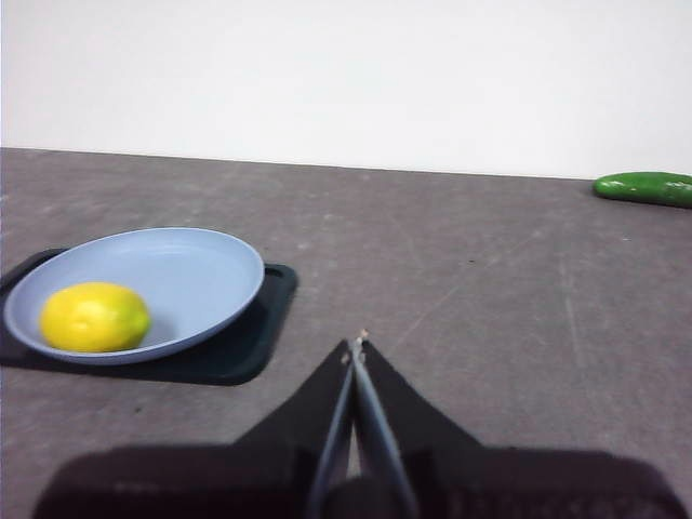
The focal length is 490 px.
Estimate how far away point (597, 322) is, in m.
0.438
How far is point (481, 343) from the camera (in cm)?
40.9
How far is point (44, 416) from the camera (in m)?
0.327
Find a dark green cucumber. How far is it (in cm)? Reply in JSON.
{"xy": [644, 187], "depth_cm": 67.7}
